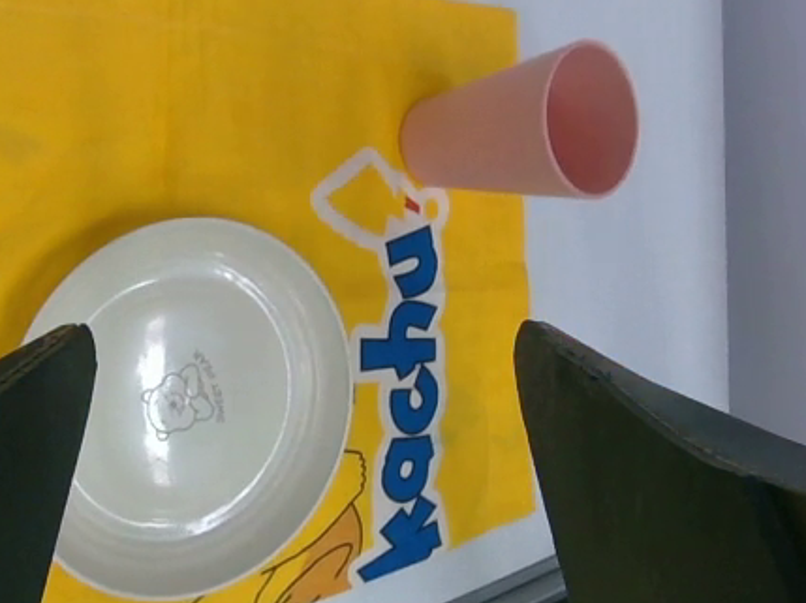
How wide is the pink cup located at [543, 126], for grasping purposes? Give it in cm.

About 7.2 cm

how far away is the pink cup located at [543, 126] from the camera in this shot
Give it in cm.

About 38.1 cm

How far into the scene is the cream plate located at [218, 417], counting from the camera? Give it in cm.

About 41.4 cm

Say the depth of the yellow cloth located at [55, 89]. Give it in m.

About 0.366 m

